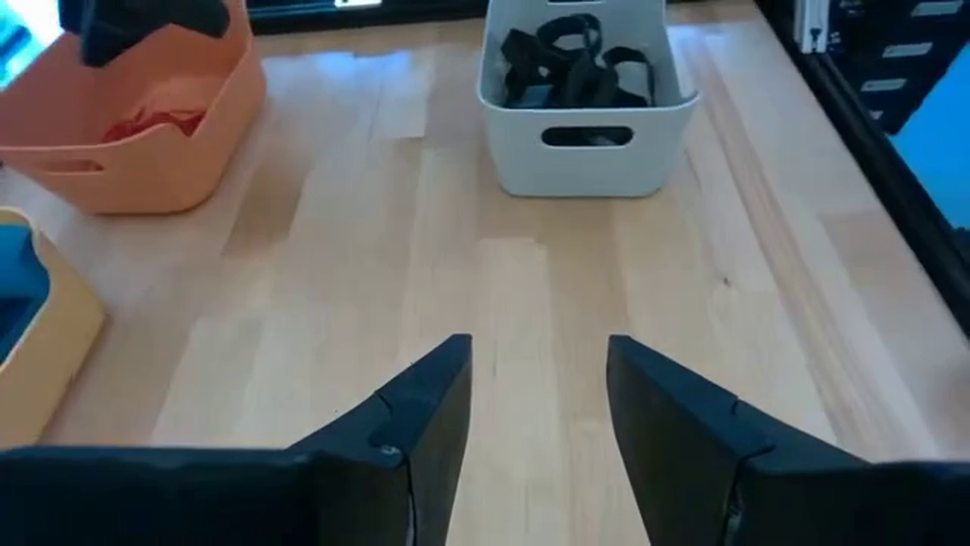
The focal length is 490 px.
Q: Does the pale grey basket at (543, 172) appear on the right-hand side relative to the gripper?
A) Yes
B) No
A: A
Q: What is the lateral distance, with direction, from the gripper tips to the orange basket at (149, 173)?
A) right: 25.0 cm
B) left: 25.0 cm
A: B
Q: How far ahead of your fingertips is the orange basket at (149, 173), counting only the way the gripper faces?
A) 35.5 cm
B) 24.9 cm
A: B
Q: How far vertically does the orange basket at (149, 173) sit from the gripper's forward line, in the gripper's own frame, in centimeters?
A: Up: 0.8 cm.
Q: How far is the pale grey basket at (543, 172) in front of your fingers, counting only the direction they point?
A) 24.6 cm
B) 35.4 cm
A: A
